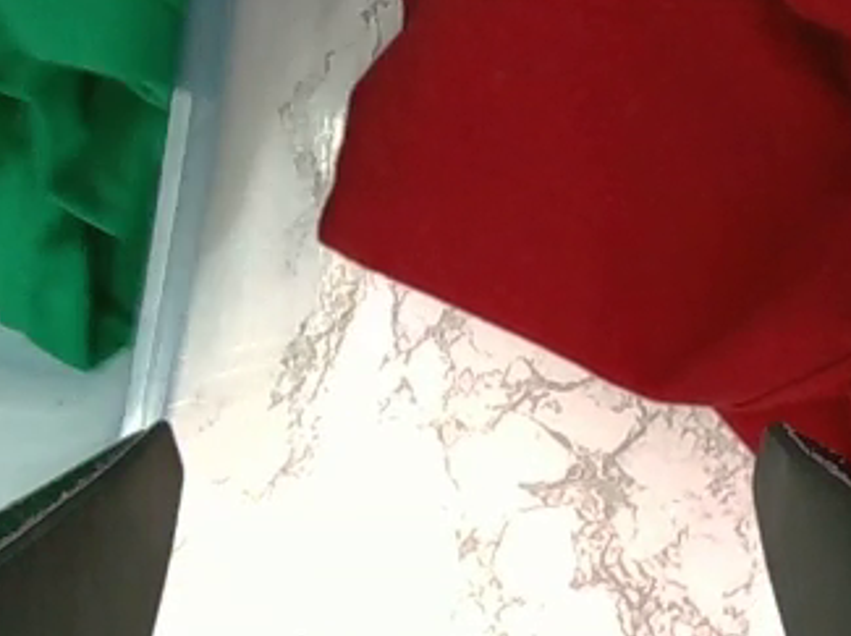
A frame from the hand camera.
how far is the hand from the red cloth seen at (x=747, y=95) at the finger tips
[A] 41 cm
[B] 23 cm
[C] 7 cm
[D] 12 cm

D

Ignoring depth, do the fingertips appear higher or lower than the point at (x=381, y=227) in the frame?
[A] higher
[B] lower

B

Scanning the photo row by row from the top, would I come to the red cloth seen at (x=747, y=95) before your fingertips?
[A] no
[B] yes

B

